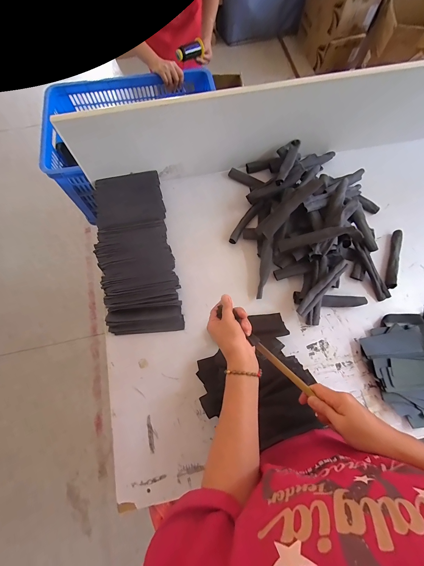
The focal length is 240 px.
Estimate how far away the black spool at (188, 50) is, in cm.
101.9
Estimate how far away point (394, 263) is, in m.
0.701
